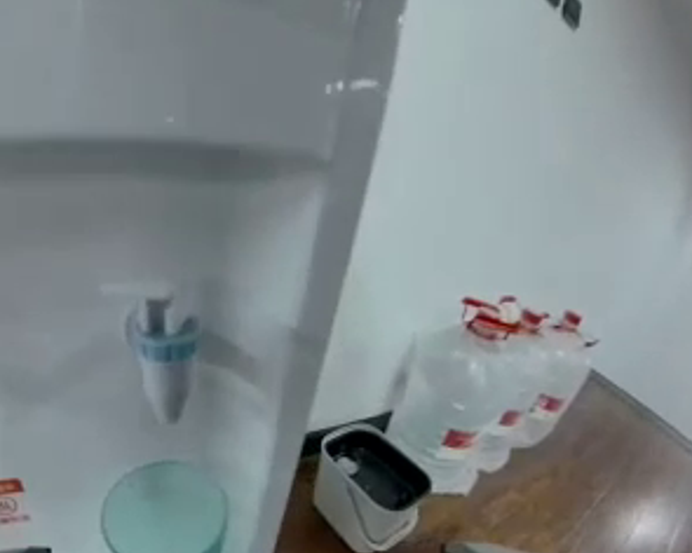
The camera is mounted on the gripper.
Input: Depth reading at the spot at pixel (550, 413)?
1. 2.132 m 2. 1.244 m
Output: 2.
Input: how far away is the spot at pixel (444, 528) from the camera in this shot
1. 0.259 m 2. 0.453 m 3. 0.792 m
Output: 3.
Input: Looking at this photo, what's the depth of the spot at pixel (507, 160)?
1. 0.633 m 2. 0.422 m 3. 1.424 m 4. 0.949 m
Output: 4.
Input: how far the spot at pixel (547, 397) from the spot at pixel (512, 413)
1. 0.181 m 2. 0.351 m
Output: 2.
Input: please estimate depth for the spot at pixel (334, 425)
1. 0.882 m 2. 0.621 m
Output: 1.
